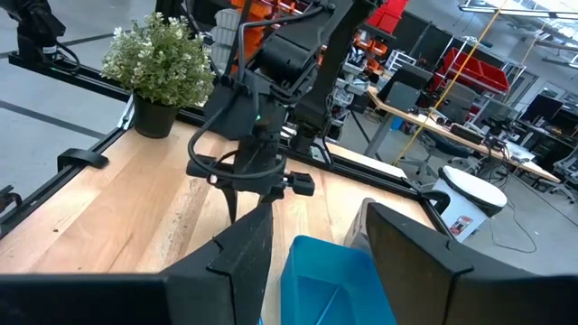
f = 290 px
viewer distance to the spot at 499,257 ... 256.8 centimetres
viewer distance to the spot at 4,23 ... 238.8 centimetres
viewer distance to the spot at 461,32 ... 476.0 centimetres
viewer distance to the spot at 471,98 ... 318.6 centimetres
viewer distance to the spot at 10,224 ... 32.7 centimetres
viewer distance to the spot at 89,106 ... 210.8 centimetres
